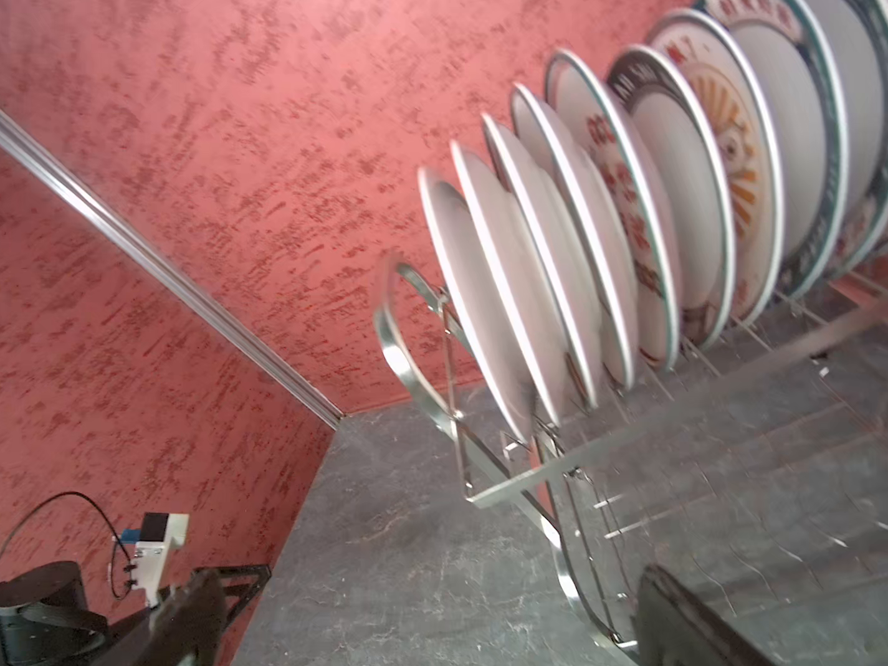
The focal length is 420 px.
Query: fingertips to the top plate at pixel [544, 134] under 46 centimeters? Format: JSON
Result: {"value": true}
